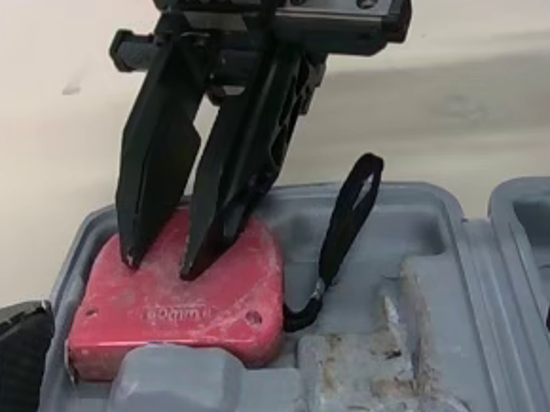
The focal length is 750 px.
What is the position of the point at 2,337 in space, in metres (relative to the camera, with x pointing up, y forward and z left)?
(-0.014, 0.080, 0.030)

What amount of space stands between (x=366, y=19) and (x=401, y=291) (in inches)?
3.01

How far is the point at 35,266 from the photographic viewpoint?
0.260 metres

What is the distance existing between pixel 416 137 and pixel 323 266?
0.110 metres

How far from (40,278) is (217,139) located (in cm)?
8.6

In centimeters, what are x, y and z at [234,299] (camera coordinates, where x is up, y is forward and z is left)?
(-2.7, 21.2, 1.2)

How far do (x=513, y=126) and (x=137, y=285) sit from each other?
0.180 m

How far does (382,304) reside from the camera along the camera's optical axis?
22.2 centimetres

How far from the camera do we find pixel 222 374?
18.9cm

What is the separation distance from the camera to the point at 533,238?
23.5cm

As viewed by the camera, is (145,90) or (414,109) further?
(414,109)

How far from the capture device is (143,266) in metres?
0.223

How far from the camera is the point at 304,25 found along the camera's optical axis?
21.4 centimetres

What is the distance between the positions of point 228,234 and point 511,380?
0.291ft

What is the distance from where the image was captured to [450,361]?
186 mm

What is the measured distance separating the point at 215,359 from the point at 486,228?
3.55 inches

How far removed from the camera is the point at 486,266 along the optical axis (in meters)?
0.209

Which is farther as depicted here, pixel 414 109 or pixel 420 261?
pixel 414 109

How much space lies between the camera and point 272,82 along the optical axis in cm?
22.0

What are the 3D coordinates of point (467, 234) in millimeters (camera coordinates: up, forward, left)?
(-9, 221, -56)
